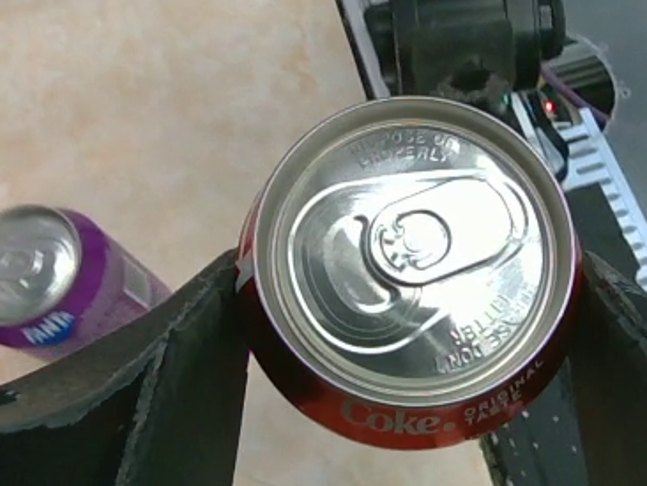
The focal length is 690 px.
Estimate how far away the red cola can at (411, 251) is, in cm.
11.7
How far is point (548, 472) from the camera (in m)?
0.351
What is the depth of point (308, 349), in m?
0.107
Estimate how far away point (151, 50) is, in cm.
47.7
